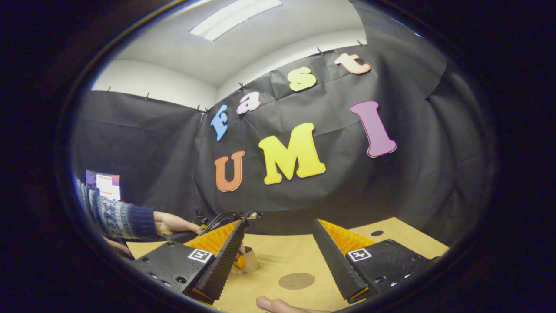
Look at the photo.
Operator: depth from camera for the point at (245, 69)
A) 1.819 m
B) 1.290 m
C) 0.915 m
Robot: A
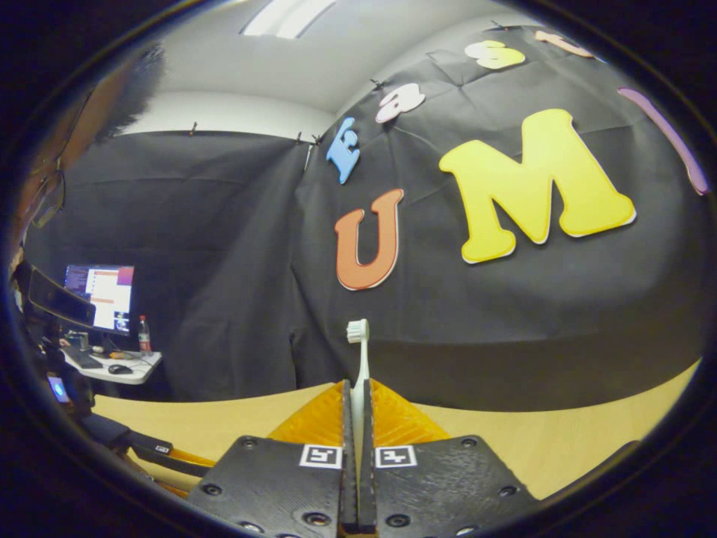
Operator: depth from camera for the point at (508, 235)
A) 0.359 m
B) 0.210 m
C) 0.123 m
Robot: A
